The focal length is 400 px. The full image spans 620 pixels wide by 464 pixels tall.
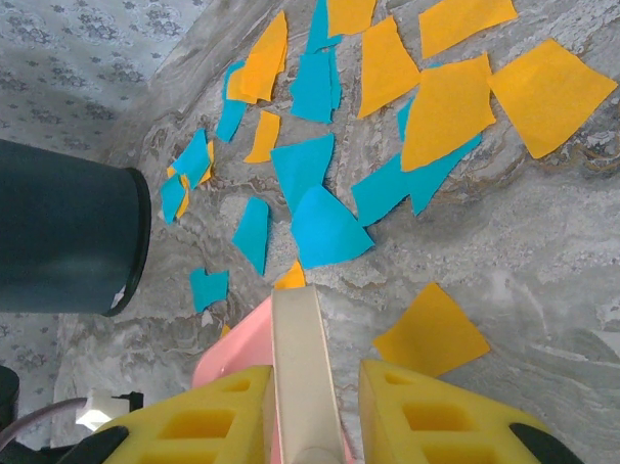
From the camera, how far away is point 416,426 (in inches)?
2.81

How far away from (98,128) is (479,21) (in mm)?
692

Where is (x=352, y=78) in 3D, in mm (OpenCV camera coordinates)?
(35, -127, 328)

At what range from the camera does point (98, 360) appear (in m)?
0.615

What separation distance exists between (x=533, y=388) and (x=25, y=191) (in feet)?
1.747

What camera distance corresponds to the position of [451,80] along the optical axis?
0.862ft

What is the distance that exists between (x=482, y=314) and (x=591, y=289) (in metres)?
0.056

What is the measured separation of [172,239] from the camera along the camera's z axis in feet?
1.660

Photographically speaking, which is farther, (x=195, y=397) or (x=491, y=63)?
(x=491, y=63)

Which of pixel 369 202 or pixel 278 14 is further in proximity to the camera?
pixel 278 14

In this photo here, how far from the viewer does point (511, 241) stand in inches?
8.83

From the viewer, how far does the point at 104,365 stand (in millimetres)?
596

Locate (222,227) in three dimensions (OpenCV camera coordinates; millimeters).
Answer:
(-94, -5, 430)

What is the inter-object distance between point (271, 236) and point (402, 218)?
0.454ft

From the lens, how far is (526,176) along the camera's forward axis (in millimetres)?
224

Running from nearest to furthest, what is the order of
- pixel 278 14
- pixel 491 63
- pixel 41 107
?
pixel 491 63, pixel 278 14, pixel 41 107

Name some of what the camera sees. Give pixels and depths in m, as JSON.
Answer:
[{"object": "paper scraps", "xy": [323, 230], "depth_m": 0.322}]

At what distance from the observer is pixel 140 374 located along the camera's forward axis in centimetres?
51.2
